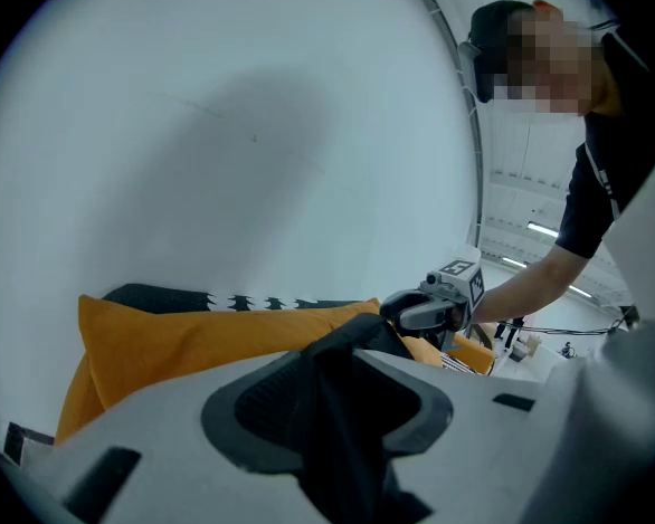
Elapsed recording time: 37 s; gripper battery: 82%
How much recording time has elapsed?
The elapsed recording time is 37 seconds.

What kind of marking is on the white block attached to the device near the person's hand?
It has blocky, square black-and-white markers printed on it.

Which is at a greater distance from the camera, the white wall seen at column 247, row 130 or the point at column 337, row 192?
the point at column 337, row 192

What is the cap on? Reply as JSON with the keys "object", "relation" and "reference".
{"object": "cap", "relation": "on", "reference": "person's head"}

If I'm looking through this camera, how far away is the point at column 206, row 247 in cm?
24.0 cm

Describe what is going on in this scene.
A person in a dark cap and dark short-sleeved top reaches in from the right, with a hand at a gripper-like device beside an orange cushion. A pale wall fills much of the left side, and a room with ceiling lights is visible behind the person. Black and grey parts of the camera's own equipment fill the foreground.

